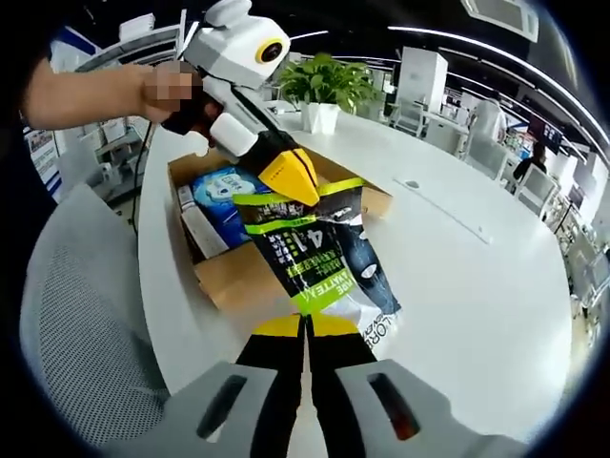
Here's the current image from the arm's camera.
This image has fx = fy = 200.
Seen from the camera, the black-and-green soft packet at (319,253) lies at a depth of 5.9 inches.
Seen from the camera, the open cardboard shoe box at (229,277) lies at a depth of 6.9 inches.
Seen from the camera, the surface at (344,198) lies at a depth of 6.5 inches.
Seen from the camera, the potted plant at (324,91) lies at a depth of 23.4 inches.
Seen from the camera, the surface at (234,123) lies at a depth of 4.6 inches.
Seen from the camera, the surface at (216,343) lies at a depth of 7.0 inches.
